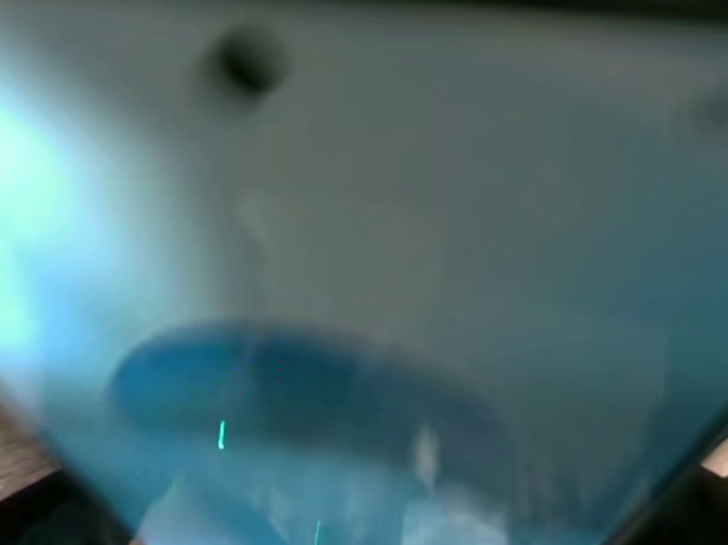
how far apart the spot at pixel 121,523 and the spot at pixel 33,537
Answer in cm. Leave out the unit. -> 2.3
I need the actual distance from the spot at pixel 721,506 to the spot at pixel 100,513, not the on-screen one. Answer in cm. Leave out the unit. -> 8.7
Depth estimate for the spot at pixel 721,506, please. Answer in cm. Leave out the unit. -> 7.0
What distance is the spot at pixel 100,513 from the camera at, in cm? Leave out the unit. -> 8.4
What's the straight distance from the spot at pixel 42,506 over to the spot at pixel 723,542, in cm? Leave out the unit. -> 8.7
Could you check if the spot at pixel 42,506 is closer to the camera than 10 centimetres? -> yep
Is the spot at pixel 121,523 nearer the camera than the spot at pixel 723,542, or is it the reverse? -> spot at pixel 723,542
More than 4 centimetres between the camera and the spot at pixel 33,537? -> yep
